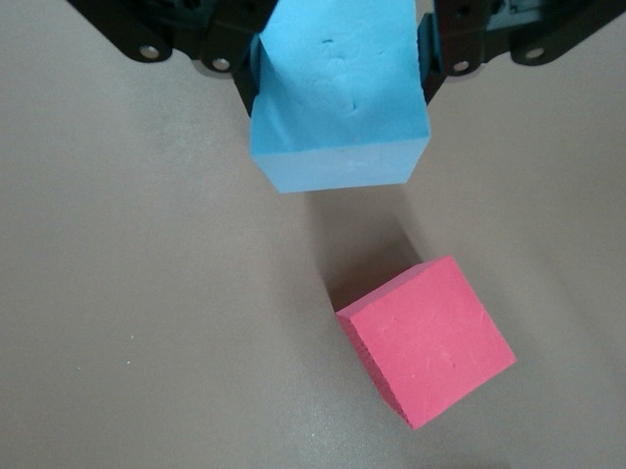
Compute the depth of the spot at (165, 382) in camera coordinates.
22.8 centimetres
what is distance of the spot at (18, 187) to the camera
24.5 centimetres
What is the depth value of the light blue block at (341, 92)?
12.6 centimetres
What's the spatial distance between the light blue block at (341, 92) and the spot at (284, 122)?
2.2 centimetres
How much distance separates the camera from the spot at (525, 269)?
25.3 centimetres
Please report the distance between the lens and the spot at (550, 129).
27.4 centimetres
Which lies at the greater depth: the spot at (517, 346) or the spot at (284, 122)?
the spot at (517, 346)
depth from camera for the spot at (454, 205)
25.9 centimetres
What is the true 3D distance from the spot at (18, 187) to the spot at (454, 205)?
29.0 centimetres
